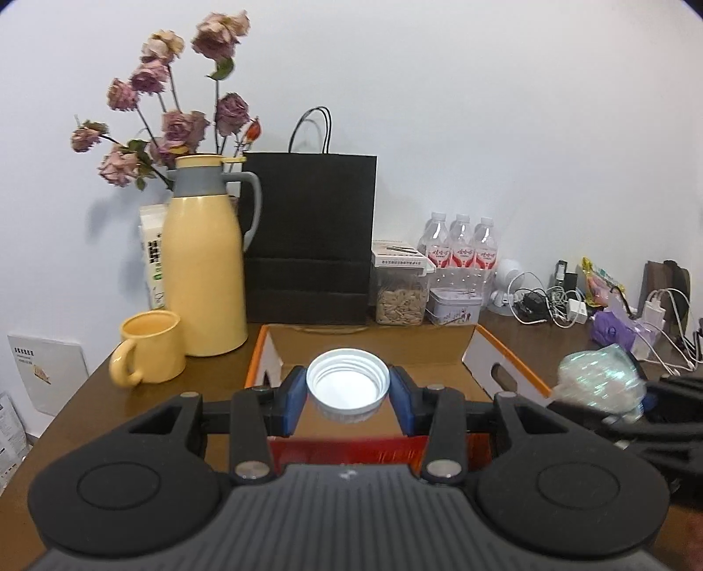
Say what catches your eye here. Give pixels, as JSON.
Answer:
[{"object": "cardboard box", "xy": [374, 346]}]

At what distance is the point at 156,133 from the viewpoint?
580 mm

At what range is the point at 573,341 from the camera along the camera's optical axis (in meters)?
0.60

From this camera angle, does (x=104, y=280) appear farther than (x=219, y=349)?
Yes

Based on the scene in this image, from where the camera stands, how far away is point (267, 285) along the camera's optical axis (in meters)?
0.61

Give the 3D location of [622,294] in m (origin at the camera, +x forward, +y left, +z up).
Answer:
(0.751, -0.839, -0.004)

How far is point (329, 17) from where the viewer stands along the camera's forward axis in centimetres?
54.0

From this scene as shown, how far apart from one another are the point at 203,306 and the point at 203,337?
0.05m

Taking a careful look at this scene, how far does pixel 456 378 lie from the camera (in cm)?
46.5

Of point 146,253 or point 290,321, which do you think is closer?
point 146,253

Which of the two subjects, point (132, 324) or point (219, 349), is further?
point (219, 349)

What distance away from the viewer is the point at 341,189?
1.874 ft

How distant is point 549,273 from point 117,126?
46.59 inches

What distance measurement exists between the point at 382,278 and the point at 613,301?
540 millimetres

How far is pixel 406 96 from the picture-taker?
62.1 cm

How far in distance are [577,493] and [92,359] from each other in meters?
1.07

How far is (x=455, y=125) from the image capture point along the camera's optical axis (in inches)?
25.65

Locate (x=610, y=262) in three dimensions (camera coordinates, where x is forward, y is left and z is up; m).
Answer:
(0.808, -0.842, 0.101)
